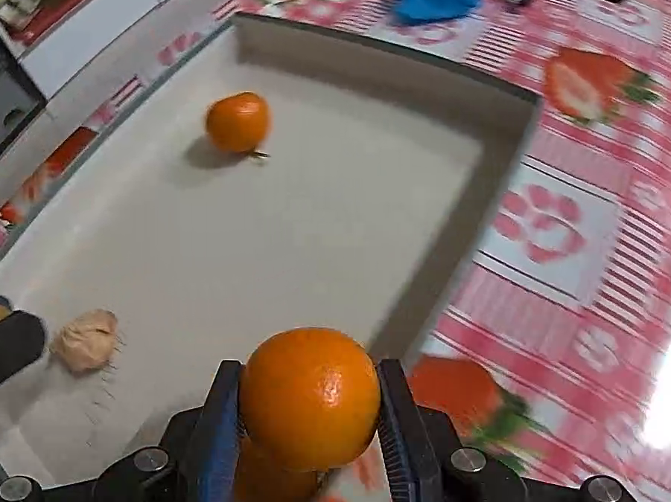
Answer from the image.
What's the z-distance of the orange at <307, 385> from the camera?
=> 0.096 metres.
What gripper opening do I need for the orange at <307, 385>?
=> 0.032 metres.
